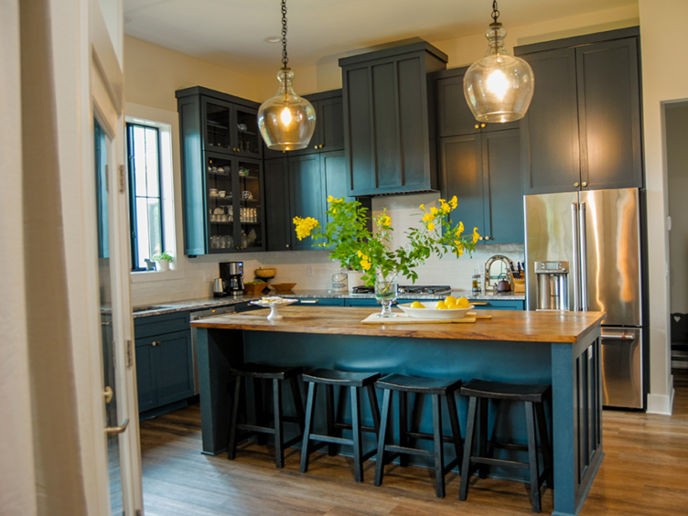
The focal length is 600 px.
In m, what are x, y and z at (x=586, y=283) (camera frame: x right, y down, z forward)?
(1.92, 0.20, 4.69)

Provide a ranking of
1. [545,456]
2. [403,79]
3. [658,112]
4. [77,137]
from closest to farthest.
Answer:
[77,137]
[545,456]
[658,112]
[403,79]

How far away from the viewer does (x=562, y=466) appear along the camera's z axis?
280 centimetres

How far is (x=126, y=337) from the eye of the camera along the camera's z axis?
2145 mm

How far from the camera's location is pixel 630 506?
2.90 meters

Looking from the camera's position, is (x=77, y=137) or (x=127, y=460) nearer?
(x=77, y=137)

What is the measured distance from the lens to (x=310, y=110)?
3435mm

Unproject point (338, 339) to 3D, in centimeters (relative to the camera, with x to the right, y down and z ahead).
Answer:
(-3, 52, 378)

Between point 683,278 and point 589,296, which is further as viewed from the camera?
point 683,278

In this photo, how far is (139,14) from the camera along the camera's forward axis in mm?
4907

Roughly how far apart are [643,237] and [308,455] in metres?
3.04

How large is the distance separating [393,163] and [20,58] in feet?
16.2

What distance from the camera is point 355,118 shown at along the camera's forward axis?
5776 millimetres

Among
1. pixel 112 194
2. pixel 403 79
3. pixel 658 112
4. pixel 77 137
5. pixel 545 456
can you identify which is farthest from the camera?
pixel 403 79

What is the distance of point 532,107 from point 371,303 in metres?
2.22

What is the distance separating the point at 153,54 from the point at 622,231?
14.4 ft

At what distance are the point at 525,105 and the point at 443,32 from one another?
10.0 feet

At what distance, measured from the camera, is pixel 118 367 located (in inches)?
79.3

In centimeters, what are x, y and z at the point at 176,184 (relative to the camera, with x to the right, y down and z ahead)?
(-159, -70, 574)

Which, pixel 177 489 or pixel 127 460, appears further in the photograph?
pixel 177 489

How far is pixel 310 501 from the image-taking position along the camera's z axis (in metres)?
3.12

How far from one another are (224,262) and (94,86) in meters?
4.79

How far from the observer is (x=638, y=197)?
4.52 metres
